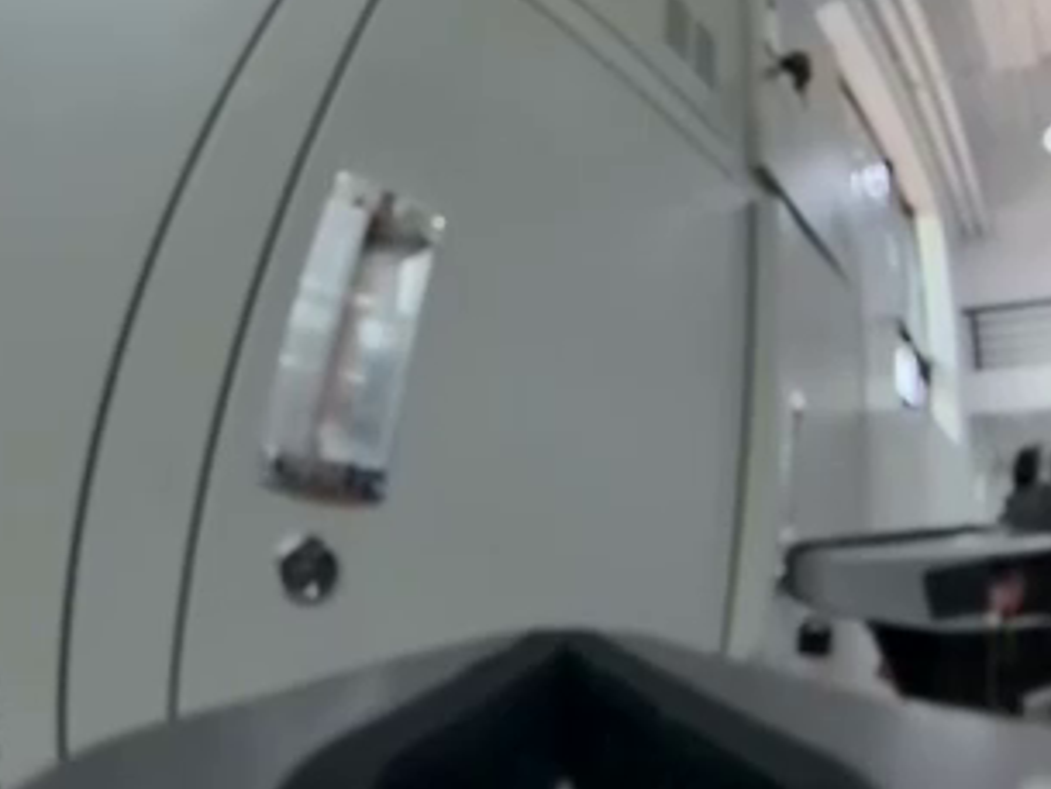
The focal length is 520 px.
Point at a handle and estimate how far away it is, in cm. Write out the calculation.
Position in the image: (366, 273)
Edges: (289, 327), (410, 354)
Size in pixels = √((410 - 289)² + (354 - 327)²) = 124 px
True size ≈ 4.2 cm
Distance from the camera = focal length × true size / size in pixels = 520 × 4.2 / 124 = 17.6 cm
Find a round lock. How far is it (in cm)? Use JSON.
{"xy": [304, 563], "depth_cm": 15.3}
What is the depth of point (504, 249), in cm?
21.9
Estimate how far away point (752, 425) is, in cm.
34.6
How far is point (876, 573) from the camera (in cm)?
17.4
